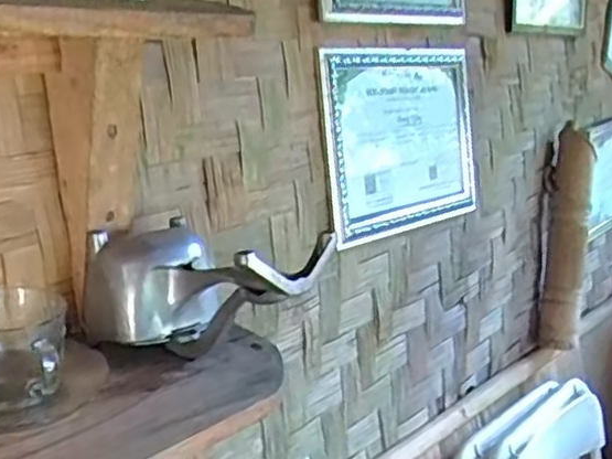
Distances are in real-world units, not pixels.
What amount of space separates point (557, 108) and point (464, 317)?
526 mm

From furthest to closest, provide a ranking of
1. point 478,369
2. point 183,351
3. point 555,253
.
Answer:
point 555,253, point 478,369, point 183,351

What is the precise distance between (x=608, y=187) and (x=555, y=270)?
16.06 inches

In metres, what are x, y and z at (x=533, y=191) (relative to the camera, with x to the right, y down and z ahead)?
(0.436, -0.073, 1.400)

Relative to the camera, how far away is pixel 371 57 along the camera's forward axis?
1009 millimetres

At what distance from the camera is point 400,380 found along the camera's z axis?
1116mm

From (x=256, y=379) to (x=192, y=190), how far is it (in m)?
0.245

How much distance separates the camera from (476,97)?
123.3 cm

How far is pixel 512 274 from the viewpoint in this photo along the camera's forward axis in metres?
1.353

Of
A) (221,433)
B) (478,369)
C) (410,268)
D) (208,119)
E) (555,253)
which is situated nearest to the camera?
(221,433)

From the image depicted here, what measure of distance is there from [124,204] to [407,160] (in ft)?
1.674

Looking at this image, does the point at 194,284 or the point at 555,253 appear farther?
the point at 555,253

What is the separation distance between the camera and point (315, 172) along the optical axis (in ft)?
3.092

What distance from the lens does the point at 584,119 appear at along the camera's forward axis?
1.578 m

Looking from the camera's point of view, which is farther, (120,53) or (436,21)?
(436,21)

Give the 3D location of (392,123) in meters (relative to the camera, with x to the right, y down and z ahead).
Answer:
(0.123, -0.152, 1.054)

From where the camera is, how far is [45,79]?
2.183 ft

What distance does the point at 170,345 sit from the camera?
664 millimetres

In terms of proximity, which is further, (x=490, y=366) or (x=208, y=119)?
(x=490, y=366)

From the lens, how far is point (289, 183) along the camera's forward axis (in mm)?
907

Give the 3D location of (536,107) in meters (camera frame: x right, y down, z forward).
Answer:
(0.452, -0.239, 1.430)

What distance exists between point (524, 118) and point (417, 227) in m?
0.423

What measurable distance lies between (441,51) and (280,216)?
16.78 inches
